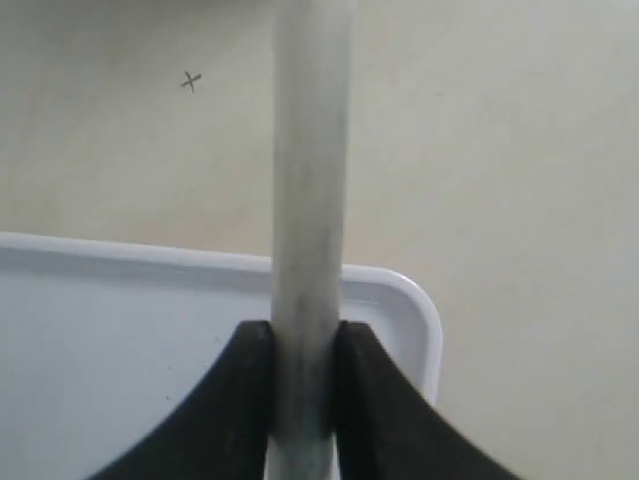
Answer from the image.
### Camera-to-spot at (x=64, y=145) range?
roughly 23.3 centimetres

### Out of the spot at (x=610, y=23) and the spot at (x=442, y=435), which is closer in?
the spot at (x=442, y=435)

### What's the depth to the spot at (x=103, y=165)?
roughly 23.6 centimetres

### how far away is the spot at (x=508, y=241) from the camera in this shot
roughly 25.4 centimetres

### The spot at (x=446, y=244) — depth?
roughly 25.3 centimetres

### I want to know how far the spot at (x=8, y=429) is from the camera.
roughly 24.9 centimetres

